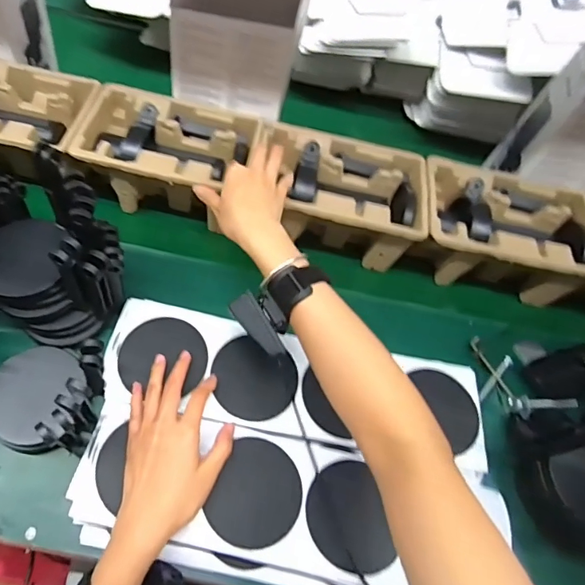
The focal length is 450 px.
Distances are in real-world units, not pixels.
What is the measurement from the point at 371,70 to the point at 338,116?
0.110 m

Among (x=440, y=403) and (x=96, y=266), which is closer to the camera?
(x=96, y=266)

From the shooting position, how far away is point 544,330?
646mm

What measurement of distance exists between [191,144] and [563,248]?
0.489m

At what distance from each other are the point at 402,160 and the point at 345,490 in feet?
1.410

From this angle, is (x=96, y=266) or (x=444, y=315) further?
(x=444, y=315)

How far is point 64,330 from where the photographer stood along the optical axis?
1.591 feet

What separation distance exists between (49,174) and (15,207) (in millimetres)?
118

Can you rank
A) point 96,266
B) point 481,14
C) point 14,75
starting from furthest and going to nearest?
point 481,14 → point 14,75 → point 96,266

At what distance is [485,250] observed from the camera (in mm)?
566

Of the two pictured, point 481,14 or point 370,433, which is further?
point 481,14

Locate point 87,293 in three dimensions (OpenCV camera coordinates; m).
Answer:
(-0.215, 0.001, 0.446)

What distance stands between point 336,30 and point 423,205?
0.405m

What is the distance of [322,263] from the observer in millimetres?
701

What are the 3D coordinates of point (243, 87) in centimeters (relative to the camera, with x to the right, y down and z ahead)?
(-6.5, -26.8, 56.9)

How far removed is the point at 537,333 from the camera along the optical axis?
0.645 meters

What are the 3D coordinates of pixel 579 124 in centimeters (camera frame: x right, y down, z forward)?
(34.1, -20.4, 57.6)

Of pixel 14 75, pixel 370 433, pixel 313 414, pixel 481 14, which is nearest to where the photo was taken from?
pixel 370 433

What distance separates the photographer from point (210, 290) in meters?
0.647

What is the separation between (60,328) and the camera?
48.1cm

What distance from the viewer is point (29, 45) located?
591mm

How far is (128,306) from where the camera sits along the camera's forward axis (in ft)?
1.660

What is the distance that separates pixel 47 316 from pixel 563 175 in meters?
0.668
